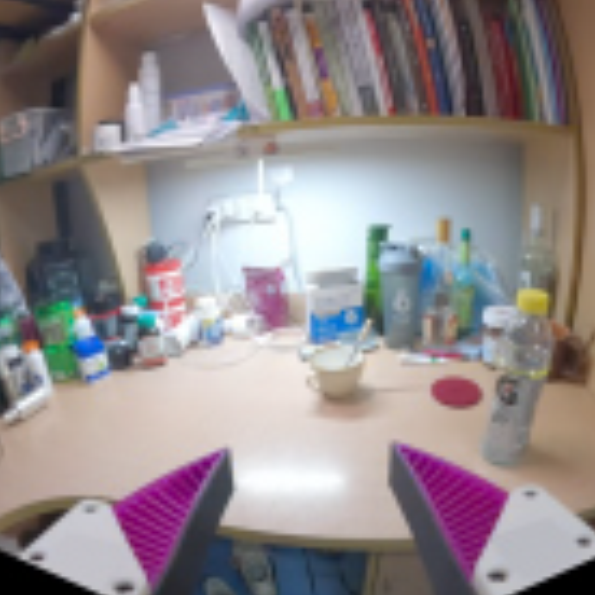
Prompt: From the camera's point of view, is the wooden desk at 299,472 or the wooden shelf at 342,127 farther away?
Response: the wooden shelf

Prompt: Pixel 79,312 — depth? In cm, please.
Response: ~77.5 cm

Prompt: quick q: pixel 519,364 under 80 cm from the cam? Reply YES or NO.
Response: YES

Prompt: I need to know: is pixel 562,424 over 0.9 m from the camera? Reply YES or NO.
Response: NO

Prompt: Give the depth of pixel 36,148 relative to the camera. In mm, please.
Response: ~679 mm

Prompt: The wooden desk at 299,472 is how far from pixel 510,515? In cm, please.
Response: ~42.9 cm

